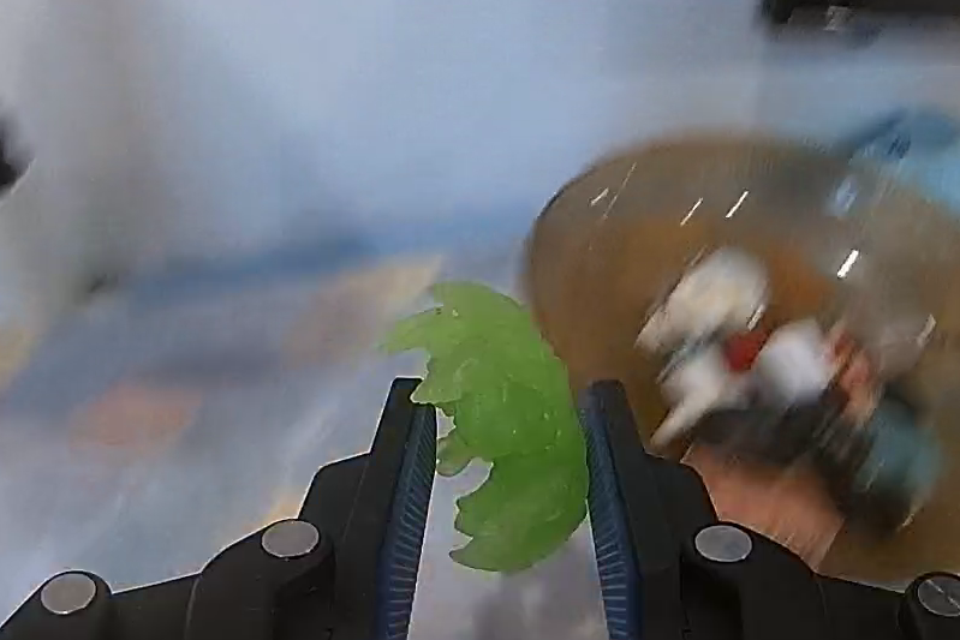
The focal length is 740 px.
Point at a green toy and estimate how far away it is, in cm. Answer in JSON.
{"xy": [494, 376], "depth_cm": 11.4}
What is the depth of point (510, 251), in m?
0.381
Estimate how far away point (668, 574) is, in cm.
7.4
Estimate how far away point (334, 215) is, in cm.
40.1
